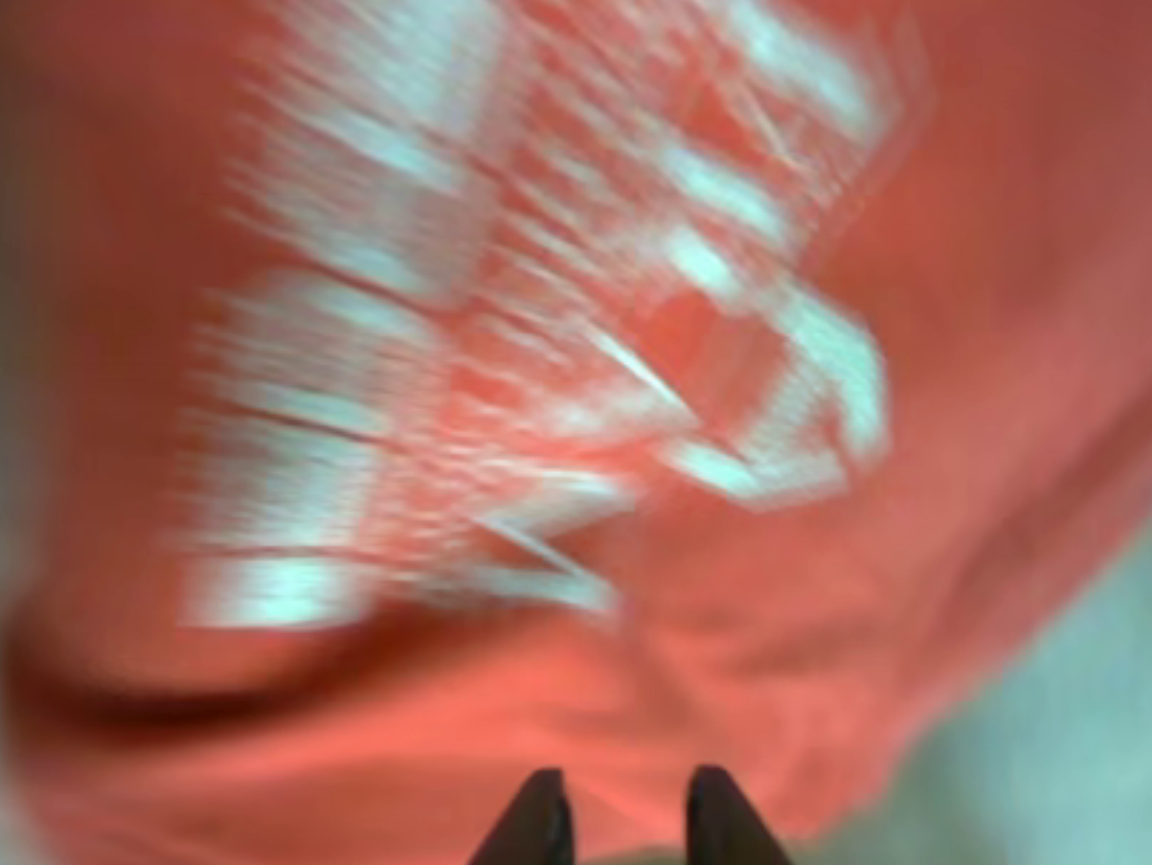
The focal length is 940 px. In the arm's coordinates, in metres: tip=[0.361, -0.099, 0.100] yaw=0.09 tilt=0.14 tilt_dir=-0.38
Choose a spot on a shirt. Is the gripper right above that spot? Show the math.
Shirt: pixel (665, 398)
Spot straight below the gripper: (569, 398)
Error right in the picture ≈ 0.019 m
Error up in the picture ≈ -0.001 m
Picture right, in the arm's axes = (cos(yaw), sin(yaw)) = (cos(0.09), sin(0.09)) = (0.996, 0.090)
Picture up, in the arm's axes = (-sin(yaw), cos(yaw)) = (-0.090, 0.996)
Move = error right × picture right + error up × picture up = 0.019 × (0.996, 0.090) + (-0.001) × (-0.090, 0.996) = (0.019, 0.001) m
New position = tip + move = (0.361, -0.099) + (0.019, 0.001) = (0.380, -0.098) m
Length of the move = √(0.019² + 0.001²) = 0.019 m
Lined up (within 0.02 m)? 0.019 < 0.02, so yes
